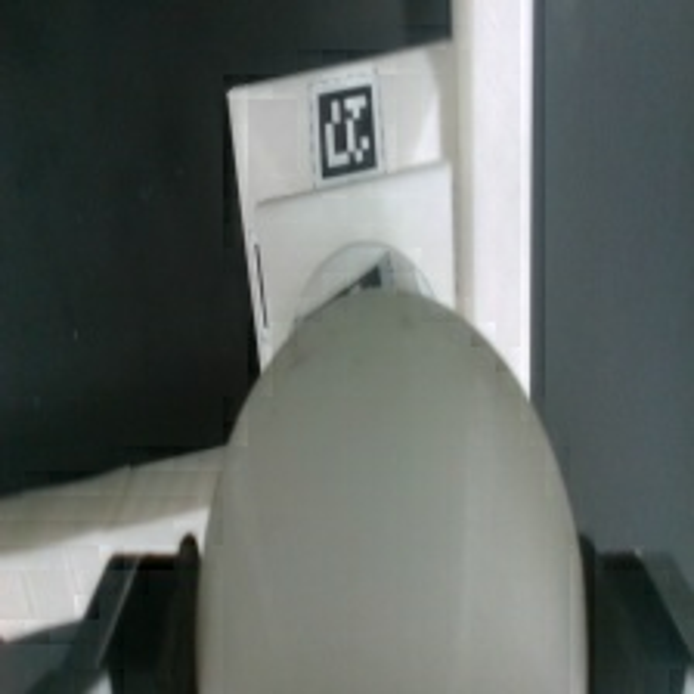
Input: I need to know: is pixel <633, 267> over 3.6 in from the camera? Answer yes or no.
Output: yes
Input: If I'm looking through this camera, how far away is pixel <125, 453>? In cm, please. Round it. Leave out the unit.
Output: 22
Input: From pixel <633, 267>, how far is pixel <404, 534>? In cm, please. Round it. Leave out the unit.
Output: 18
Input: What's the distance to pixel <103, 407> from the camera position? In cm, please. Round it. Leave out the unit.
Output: 21
